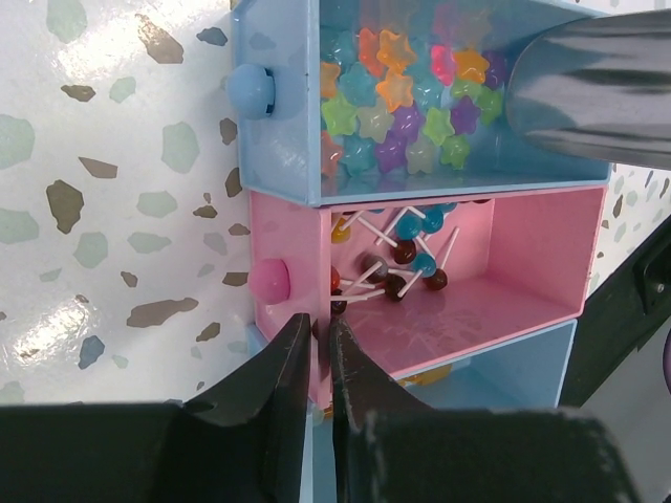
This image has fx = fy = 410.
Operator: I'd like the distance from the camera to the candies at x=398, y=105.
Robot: That's 20.6 centimeters.
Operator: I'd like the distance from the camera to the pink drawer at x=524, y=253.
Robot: That's 25.3 centimeters.
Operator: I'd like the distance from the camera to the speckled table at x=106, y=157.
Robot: That's 16.1 centimeters.
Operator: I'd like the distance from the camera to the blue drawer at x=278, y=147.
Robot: That's 14.1 centimeters.
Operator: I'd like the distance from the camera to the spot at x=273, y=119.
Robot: That's 14.4 centimeters.
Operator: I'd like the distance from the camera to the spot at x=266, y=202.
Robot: That's 17.0 centimeters.
